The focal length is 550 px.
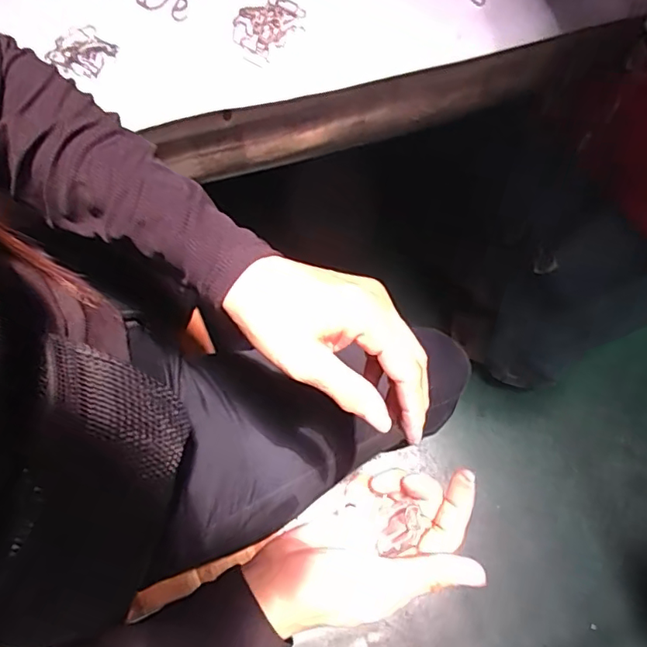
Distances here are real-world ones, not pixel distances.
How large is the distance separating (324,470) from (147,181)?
29.1cm

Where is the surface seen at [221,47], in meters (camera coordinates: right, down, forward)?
(-0.094, -0.253, 0.528)

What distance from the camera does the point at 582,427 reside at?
116.8cm

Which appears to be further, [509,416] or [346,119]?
[509,416]

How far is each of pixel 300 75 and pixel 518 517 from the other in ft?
3.27

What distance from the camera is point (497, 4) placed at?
56.4 cm

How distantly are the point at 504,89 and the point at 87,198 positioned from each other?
459mm

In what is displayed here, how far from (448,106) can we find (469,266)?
0.31m

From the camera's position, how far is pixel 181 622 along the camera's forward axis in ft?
0.94

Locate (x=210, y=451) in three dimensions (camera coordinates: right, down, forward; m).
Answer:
(-0.091, 0.104, 0.440)

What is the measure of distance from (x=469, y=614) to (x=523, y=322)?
618 mm

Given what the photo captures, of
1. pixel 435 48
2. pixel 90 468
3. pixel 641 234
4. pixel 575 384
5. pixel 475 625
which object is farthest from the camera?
pixel 575 384

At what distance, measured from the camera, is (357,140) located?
0.60 meters

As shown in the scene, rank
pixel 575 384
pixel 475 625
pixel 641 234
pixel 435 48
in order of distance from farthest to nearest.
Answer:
pixel 575 384, pixel 475 625, pixel 641 234, pixel 435 48

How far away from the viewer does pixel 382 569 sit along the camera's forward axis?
278 mm

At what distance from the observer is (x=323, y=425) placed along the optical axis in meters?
0.47

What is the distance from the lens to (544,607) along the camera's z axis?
3.537 feet

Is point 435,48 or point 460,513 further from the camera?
point 435,48

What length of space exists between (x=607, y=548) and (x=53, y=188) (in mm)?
1227

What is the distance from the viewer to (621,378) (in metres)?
1.17

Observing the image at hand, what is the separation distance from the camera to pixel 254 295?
0.932ft

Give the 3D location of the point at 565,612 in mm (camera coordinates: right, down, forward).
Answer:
(499, 594, 1074)

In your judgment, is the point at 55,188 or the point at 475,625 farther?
the point at 475,625
